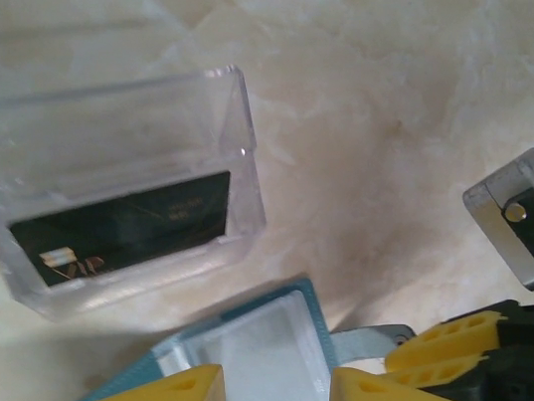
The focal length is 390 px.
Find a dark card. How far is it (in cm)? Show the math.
Pixel: (114, 234)
Edge pixels: (27, 255), (226, 207)
Span in the image = √((226 − 27)² + (255 − 207)²) = 205 px
Actual span ≈ 8.1 cm
Depth = focal length × actual span ÷ span in the image = 390 × 8.1 ÷ 205 = 15.4 cm
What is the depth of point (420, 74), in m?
0.268
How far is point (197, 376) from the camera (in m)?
0.083
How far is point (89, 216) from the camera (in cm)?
14.7
